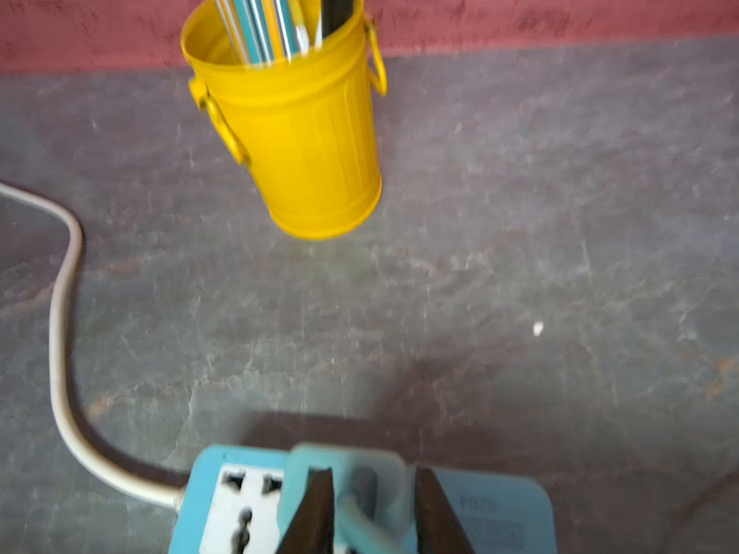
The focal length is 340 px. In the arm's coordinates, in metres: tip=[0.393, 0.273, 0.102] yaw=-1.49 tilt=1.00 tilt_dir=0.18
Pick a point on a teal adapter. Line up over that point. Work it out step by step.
Teal adapter: at (347, 463)
Spot straight below the gripper: (405, 501)
Error right in the image ≈ -0.011 m
Error up in the image ≈ 0.008 m
Image right, in the arm's axes = (cos(yaw), sin(yaw)) = (cos(-1.49), sin(-1.49)) = (0.081, -0.997)
Image up, in the arm's axes = (-sin(yaw), cos(yaw)) = (0.997, 0.081)
Move = error right · image right + error up · image up = -0.011 · (0.081, -0.997) + 0.008 · (0.997, 0.081) = (0.007, 0.012) m
Goal = tip + move = (0.393, 0.273) + (0.007, 0.012) = (0.400, 0.285) m
Length of the move = √(0.007² + 0.012²) = 0.014 m
Lined up to begin with (within 0.02 m)? 0.014 < 0.02, so yes
